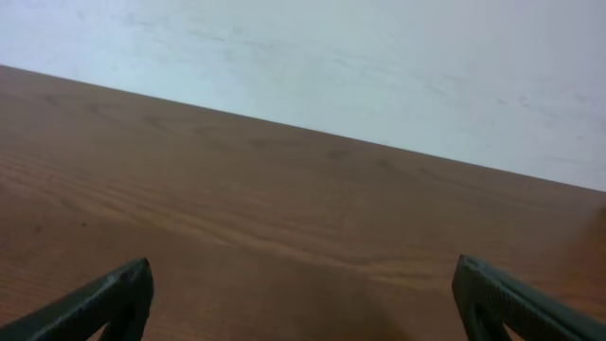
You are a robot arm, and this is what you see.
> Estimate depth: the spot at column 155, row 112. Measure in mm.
571 mm.
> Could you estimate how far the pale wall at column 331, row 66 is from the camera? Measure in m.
0.553 m.
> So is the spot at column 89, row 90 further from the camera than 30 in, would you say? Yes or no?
No.
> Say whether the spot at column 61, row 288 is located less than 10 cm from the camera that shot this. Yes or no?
No.
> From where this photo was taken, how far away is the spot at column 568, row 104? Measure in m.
0.525 m.
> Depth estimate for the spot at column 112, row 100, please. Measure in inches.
22.9 in.
